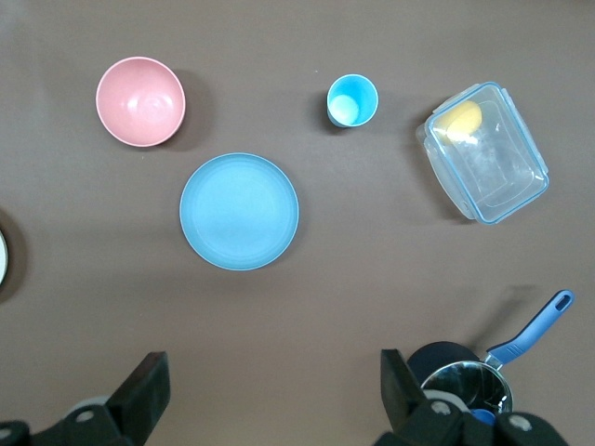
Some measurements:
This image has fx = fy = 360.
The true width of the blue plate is 20.4 centimeters.
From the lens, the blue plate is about 62.8 centimeters away.
